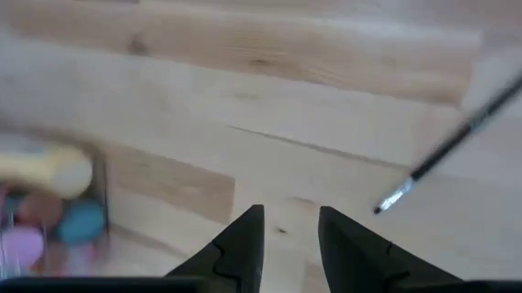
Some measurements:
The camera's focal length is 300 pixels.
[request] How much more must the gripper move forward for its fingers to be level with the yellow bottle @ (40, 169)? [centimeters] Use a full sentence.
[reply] Along where the gripper points, the separation between its tips and the yellow bottle @ (40, 169) is 16.4cm.
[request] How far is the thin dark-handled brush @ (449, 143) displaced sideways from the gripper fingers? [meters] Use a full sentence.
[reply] Taken left-right from the claw, the thin dark-handled brush @ (449, 143) is located 0.108m right.
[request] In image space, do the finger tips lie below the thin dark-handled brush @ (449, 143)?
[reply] Yes.
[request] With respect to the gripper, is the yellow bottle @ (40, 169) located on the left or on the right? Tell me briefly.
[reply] The yellow bottle @ (40, 169) is positioned to the gripper's left.
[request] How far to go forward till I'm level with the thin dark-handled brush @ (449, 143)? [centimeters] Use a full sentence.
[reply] Counting only the direction the gripper points, the thin dark-handled brush @ (449, 143) is ahead of the jaw tips by 8.7cm.
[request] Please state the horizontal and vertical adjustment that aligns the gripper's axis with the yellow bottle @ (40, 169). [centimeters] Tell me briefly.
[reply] Move 22.1cm left and 4.4cm down.
